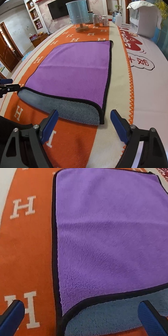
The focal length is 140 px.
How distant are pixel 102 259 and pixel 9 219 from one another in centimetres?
16.5

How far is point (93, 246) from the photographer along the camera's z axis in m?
0.188

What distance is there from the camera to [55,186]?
0.241 metres

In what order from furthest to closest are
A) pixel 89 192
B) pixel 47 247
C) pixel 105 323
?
pixel 89 192
pixel 47 247
pixel 105 323

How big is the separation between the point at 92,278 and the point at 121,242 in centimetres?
7.1

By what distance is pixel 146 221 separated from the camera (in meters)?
0.224

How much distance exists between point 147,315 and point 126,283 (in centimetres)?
8.0

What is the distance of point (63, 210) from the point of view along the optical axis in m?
0.213

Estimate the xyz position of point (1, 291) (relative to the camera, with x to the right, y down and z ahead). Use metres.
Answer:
(-0.109, 0.051, 0.150)

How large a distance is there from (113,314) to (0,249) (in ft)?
0.594

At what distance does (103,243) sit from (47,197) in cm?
13.5

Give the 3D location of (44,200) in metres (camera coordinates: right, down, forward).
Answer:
(-0.070, -0.094, 0.226)

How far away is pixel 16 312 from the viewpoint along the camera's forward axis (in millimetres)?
89

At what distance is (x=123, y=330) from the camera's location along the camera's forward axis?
5.38 inches

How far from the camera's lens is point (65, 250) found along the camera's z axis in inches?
7.10

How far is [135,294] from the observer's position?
0.157 m

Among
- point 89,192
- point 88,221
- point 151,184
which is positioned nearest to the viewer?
point 88,221

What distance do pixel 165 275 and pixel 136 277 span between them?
0.179 feet

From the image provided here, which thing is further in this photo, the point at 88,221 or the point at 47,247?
the point at 88,221

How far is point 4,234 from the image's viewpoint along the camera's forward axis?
18.7cm

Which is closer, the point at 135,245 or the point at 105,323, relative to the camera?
the point at 105,323

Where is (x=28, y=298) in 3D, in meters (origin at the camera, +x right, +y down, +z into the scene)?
(-0.068, 0.057, 0.152)

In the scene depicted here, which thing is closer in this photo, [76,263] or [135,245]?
[76,263]
